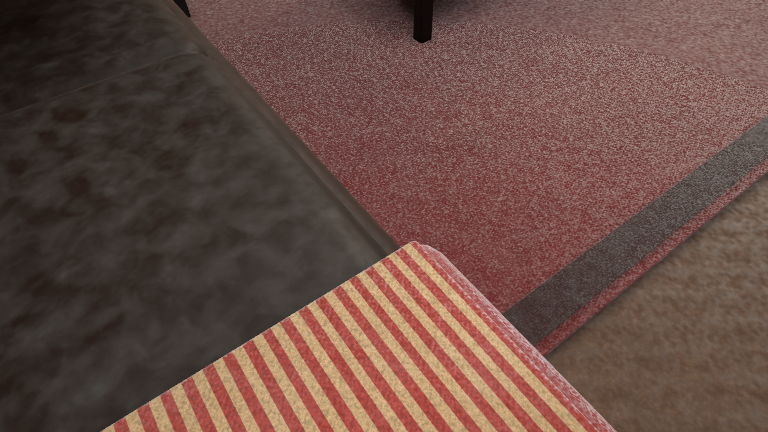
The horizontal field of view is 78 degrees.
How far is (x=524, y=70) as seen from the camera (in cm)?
174.2

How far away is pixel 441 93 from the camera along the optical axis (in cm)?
166.5

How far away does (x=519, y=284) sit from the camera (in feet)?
3.833

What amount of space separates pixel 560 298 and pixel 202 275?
0.844 metres

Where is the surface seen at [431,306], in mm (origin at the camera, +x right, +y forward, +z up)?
(57, 561, -108)

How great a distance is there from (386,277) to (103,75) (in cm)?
76.6

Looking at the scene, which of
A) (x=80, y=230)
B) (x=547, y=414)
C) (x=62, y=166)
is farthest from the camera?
(x=62, y=166)

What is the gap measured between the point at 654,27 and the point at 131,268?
6.874ft

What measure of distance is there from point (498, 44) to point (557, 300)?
44.88 inches

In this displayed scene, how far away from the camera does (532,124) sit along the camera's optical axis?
1549 millimetres

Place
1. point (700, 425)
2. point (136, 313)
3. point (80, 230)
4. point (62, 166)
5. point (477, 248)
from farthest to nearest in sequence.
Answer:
point (477, 248) → point (700, 425) → point (62, 166) → point (80, 230) → point (136, 313)

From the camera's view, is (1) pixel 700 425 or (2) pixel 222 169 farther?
(1) pixel 700 425

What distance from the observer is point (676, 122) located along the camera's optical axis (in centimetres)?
154.0

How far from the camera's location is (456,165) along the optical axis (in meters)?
1.436

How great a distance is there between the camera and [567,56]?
1.794m

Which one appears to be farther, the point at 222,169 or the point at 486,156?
the point at 486,156

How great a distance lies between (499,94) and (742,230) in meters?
0.825

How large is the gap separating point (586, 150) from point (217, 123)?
112.0 cm

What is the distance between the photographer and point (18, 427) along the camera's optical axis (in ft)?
1.690

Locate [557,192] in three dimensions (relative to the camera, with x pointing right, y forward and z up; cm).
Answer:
(50.0, 135.8, 6.8)

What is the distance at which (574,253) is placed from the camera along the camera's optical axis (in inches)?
48.16

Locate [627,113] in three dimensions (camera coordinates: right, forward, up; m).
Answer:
(0.813, 1.574, 0.342)

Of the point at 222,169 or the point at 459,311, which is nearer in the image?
the point at 459,311
